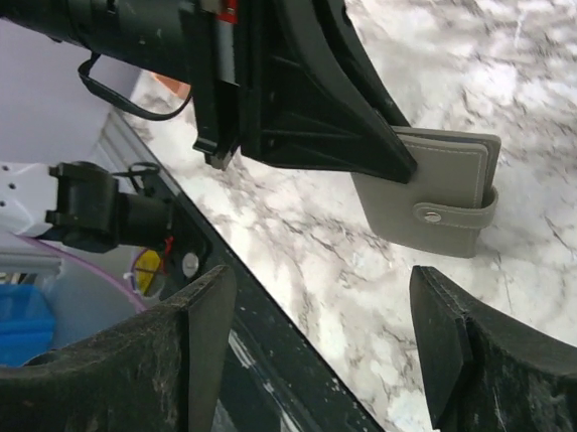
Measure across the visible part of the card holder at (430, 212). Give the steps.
Real span ≈ 8.0 cm
Edge pixels: (355, 185), (497, 197)
Apparent span = √((497 - 355)² + (197 - 185)²) = 143 px
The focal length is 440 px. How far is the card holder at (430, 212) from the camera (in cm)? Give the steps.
Distance from the camera = focal length × real span / apparent span = 440 × 8.0 / 143 = 24.6 cm
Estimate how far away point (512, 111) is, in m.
0.301
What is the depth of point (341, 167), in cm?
22.0
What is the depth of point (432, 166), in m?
0.217
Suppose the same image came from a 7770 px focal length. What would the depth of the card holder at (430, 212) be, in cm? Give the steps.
Distance from the camera = focal length × real span / apparent span = 7770 × 8.0 / 143 = 434.7 cm
